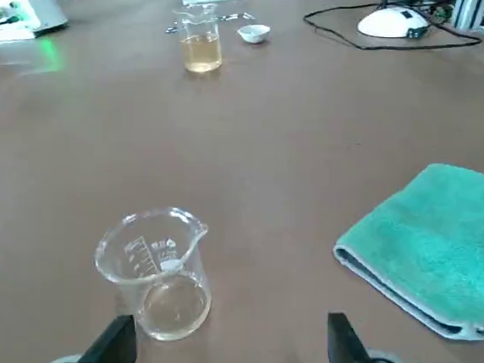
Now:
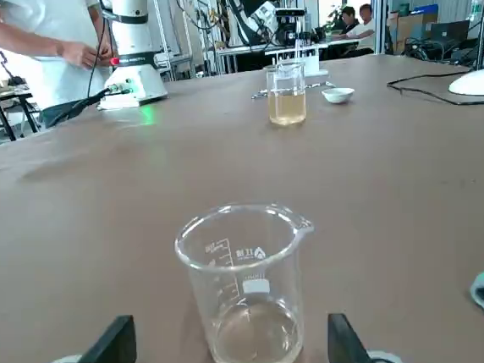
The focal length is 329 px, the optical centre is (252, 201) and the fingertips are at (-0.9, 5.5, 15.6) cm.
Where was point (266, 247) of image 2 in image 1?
[176, 238]
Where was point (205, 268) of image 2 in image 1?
[126, 282]
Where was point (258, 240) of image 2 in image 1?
[168, 234]
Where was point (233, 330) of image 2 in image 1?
[157, 304]
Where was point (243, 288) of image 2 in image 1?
[161, 267]
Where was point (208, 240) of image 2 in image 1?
[125, 243]
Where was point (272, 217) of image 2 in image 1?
[175, 219]
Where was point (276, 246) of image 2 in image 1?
[182, 238]
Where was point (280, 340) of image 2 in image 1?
[194, 305]
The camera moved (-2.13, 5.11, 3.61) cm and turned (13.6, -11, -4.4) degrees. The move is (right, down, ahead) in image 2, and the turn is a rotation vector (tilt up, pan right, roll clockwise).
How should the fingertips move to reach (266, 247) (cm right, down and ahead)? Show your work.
In image 1: (176, 238)
Lens distortion: small
Without the rotation = (176, 238) rotated by (-13.6, 11, 4.4) degrees = (233, 315)
Disparity in y = 315 − 247 = 68 px
Pixels from centre = 315 − 201 = 114 px
Depth = (focal length × move down − pixels from centre × move ahead) ÷ disparity = (329 × 5.11 − 114 × 3.61) ÷ 68 = (1681.19 − 411.54) ÷ 68 = 1269.65 ÷ 68 = 18.7 cm
Right of the camera = (x − centre x) × depth ÷ focal length = (266 − 252) × 18.7 ÷ 329 = 0.8 cm
Down from the camera = (y − centre y) × depth ÷ focal length = (247 − 201) × 18.7 ÷ 329 = 2.6 cm
From the fingertips = (right, down, depth) − fingertips = (0.8, 2.6, 18.7) − (-0.9, 5.5, 15.6) = (1.7, -2.9, 3.1) cm
Is that point where the fingertips would close? no
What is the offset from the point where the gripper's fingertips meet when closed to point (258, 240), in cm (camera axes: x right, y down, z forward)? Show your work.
In image 1: (168, 234)
Lens distortion: small
Without the rotation = (168, 234) rotated by (-13.6, 11, 4.4) degrees = (225, 310)
Disparity in y = 310 − 240 = 70 px
Pixels from centre = 310 − 201 = 109 px
Depth = (focal length × move down − pixels from centre × move ahead) ÷ disparity = (329 × 5.11 − 109 × 3.61) ÷ 70 = (1681.19 − 393.49) ÷ 70 = 1287.7 ÷ 70 = 18.4 cm
Right of the camera = (x − centre x) × depth ÷ focal length = (258 − 252) × 18.4 ÷ 329 = 0.3 cm
Down from the camera = (y − centre y) × depth ÷ focal length = (240 − 201) × 18.4 ÷ 329 = 2.2 cm
From the fingertips = (right, down, depth) − fingertips = (0.3, 2.2, 18.4) − (-0.9, 5.5, 15.6) = (1.2, -3.3, 2.8) cm
Is that point where the fingertips would close? no
